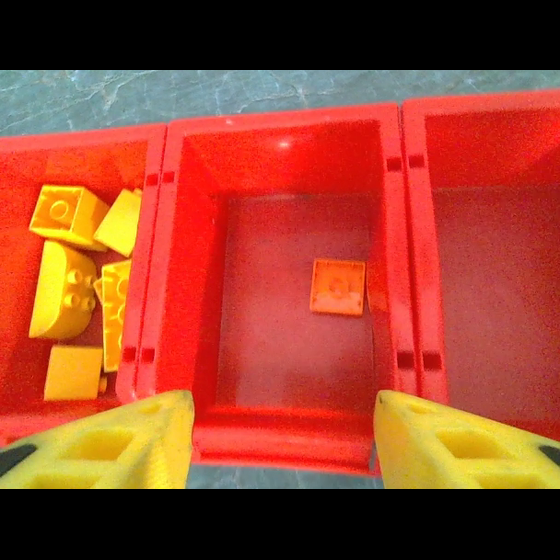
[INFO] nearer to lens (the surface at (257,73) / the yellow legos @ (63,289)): the yellow legos @ (63,289)
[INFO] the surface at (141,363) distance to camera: 16 cm
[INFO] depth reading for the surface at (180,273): 18 cm
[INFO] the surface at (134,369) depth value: 16 cm
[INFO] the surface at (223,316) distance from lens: 24 cm
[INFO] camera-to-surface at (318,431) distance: 18 cm
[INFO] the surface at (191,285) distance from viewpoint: 20 cm
